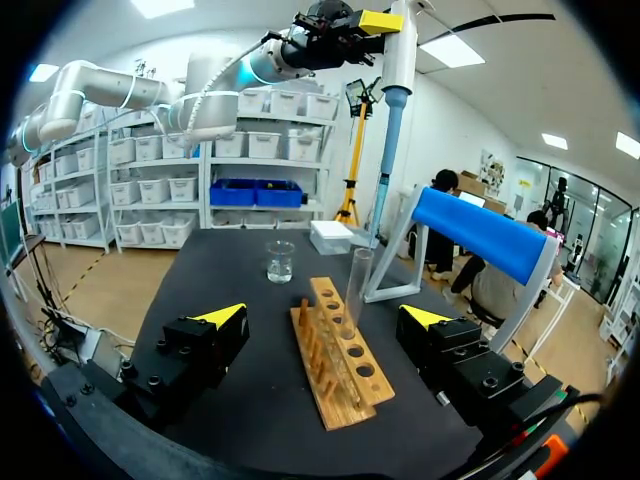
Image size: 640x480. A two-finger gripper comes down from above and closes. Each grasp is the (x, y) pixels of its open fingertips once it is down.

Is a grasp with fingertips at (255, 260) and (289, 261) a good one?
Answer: No

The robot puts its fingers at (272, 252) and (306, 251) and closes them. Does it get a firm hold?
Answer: No

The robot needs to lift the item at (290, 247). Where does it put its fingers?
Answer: [[262, 257], [298, 259]]

